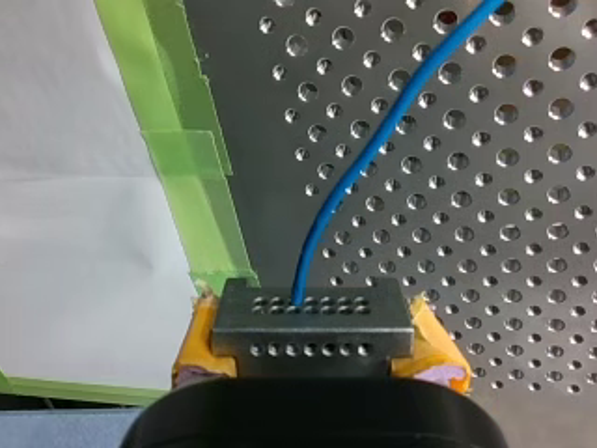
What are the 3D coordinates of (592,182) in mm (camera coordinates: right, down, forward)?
(128, -18, 246)

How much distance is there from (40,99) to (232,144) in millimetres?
110

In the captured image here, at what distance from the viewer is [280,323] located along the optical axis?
5.23 inches

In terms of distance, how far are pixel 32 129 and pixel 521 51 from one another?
0.25 m

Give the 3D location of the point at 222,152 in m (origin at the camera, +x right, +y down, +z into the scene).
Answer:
(-0.038, -0.036, 0.283)

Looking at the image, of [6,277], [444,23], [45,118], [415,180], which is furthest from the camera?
[6,277]

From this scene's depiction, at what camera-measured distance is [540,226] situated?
0.27m

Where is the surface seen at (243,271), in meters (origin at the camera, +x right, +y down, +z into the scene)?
(-0.033, 0.028, 0.332)

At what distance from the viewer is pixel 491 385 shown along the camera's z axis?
34.2 cm

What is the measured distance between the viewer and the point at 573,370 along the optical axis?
31.5 cm

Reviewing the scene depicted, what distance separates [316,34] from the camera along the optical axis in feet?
0.77

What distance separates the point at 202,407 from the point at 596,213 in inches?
8.60

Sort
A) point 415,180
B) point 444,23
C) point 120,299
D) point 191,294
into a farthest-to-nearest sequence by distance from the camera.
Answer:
point 120,299
point 191,294
point 415,180
point 444,23

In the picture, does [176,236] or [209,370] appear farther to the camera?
[176,236]

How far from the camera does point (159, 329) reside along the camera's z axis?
39.4 centimetres

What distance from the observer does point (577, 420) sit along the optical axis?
1.116 ft

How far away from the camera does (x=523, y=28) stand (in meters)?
0.22

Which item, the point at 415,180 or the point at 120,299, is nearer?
the point at 415,180

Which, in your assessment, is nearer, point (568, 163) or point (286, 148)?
point (568, 163)

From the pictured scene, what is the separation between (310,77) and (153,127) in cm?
8.8

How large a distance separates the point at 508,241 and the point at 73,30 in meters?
0.23

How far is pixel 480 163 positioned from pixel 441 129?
0.03m

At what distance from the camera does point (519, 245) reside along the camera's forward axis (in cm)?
27.5
